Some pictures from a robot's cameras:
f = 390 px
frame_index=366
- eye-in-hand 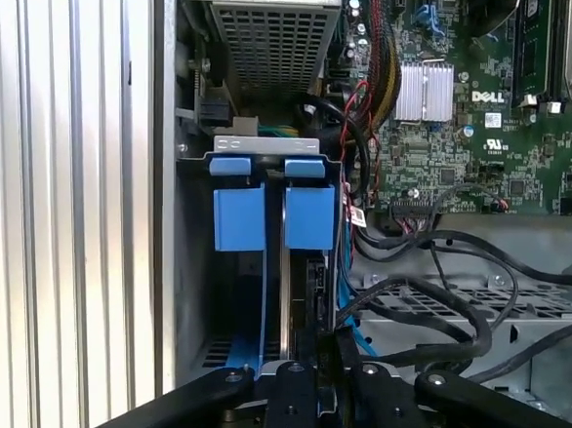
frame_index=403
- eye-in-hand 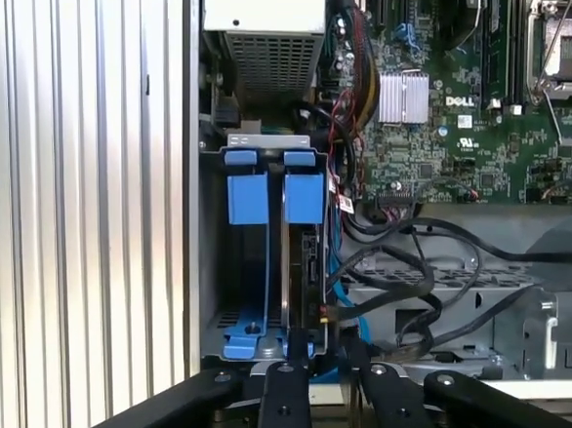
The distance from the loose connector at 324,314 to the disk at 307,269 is 26 mm.
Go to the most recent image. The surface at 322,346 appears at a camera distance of 213 mm.
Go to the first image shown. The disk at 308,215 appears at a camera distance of 165 mm.
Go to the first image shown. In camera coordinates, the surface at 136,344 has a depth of 310 mm.
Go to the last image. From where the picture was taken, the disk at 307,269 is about 217 mm away.
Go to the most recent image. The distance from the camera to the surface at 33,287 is 344 mm.
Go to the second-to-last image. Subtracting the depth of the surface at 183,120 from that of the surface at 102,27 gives 140 mm.
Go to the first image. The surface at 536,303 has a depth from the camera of 263 mm.
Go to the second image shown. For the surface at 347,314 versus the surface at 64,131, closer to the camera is the surface at 347,314.
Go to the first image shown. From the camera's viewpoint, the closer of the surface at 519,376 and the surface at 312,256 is the surface at 312,256.
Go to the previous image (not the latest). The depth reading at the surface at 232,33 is 181 mm.
